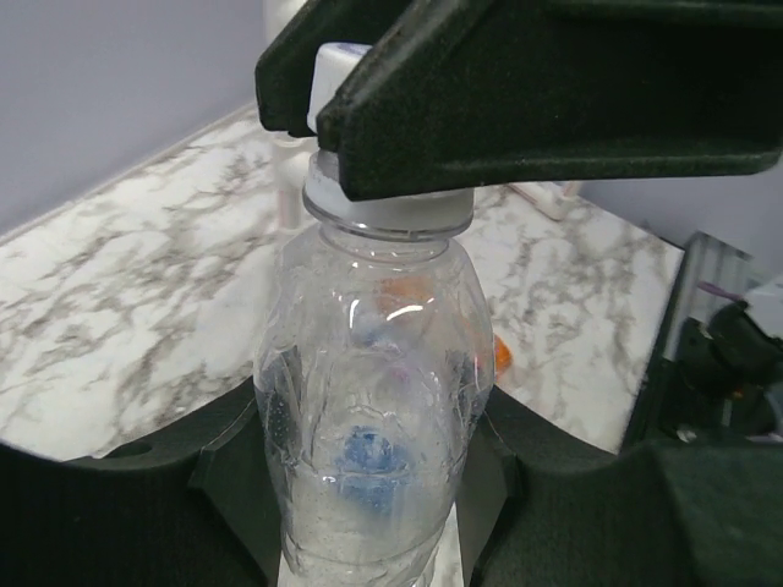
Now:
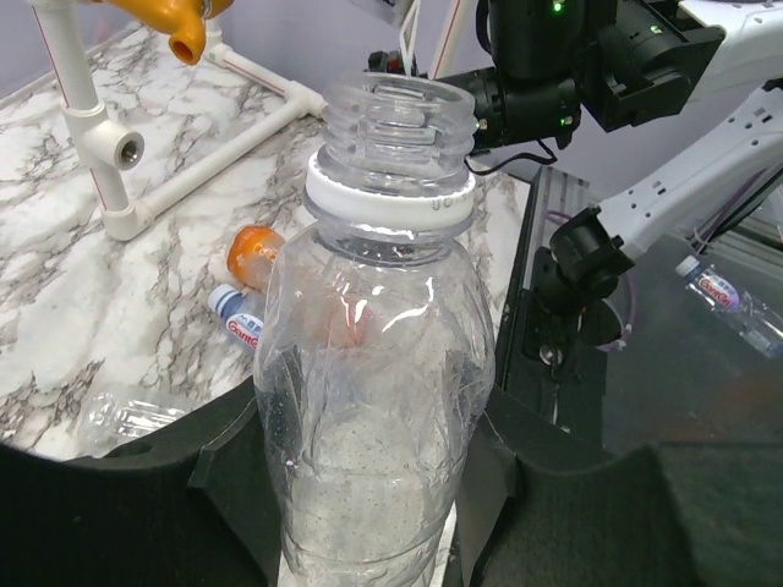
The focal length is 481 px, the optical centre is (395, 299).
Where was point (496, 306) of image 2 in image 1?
[632, 370]
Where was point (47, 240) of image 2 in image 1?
[228, 246]
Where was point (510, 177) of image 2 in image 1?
[661, 241]
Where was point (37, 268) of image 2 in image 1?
[218, 270]
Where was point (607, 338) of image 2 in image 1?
[758, 428]
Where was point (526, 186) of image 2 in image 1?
[678, 252]
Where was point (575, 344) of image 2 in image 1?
[723, 430]
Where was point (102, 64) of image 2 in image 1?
hidden
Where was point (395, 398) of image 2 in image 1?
moved
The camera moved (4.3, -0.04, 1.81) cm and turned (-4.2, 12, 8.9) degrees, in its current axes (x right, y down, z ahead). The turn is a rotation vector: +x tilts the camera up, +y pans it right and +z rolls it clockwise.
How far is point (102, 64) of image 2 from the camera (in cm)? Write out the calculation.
In image 1: hidden, so can't triangulate
Depth ≈ 72.1 cm
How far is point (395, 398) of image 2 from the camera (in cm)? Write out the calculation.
In image 1: it moved, so can't triangulate
Depth ≈ 8.5 cm
